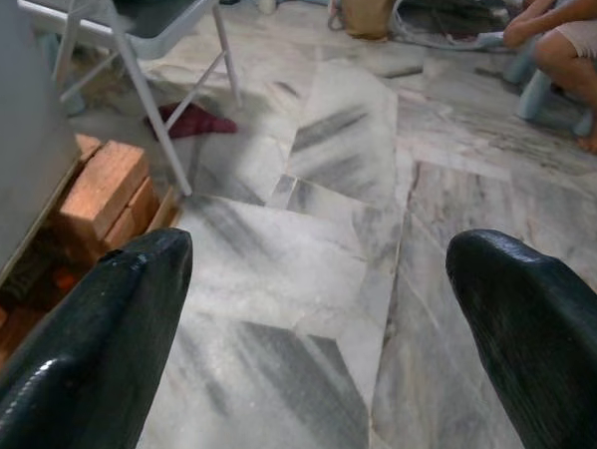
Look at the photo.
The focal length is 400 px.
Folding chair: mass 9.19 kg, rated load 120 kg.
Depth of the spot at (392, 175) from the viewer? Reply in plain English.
The camera is separated from the spot at (392, 175) by 1.184 m.

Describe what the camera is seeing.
The view looks down at a floor of grey and white marble slabs, with two dark gripper fingers in the foreground. A folding chair stands at the upper left with a dark red cloth near its legs, and some bricks are stacked at the left. Part of a seated person shows at the upper right.

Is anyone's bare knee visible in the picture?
Yes, a person's bare knee can be seen near the right edge.

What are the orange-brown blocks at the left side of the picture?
Bricks.

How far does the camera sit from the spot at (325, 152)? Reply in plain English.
The distance from the camera to the spot at (325, 152) is 1.211 m.

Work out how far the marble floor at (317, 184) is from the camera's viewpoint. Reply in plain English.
The marble floor at (317, 184) sits 1.125 m from the camera.

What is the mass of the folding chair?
The folding chair has a mass of 9.19 kg.

